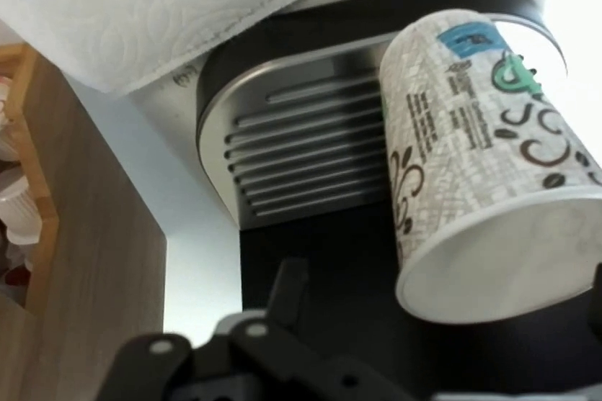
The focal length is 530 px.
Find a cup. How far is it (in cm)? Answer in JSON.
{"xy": [461, 121], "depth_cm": 18.4}
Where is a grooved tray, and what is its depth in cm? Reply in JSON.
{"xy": [309, 150], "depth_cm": 28.6}
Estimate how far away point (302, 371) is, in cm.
9.4
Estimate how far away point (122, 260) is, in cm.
30.6
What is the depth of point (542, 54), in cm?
25.8
